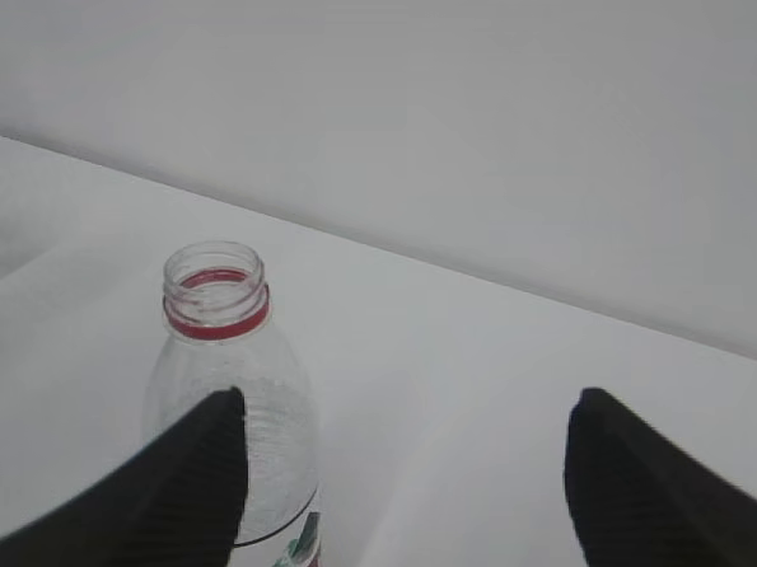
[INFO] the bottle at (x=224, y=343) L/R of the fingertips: left
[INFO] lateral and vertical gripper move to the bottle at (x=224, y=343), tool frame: 2.1 inches left, 0.9 inches down
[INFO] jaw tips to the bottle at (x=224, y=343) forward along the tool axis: 2.6 inches
